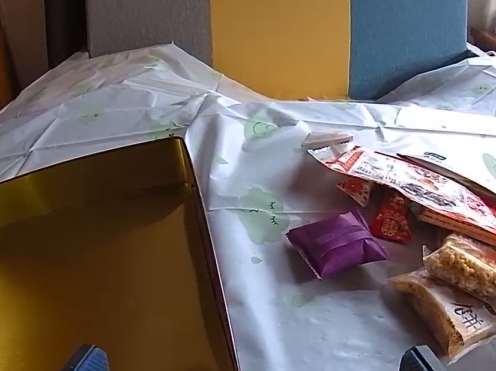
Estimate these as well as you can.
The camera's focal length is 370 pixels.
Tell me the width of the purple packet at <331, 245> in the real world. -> 5.4 cm
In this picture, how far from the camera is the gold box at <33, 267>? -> 27.7 cm
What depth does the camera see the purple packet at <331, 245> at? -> 25.6 cm
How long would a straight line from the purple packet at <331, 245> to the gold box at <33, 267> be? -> 24.5 cm
